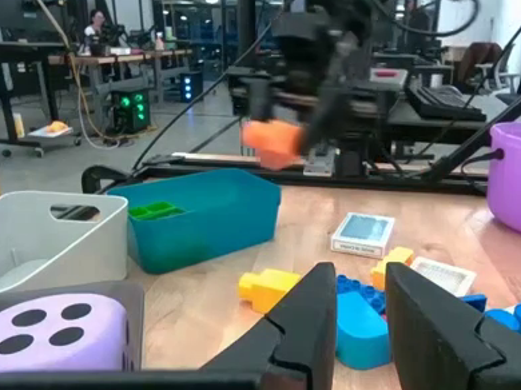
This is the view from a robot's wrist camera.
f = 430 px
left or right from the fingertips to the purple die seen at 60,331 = Left.
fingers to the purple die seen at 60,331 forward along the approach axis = 10.7 cm.
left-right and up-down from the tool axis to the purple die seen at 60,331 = 15.6 cm left and 9.8 cm down.
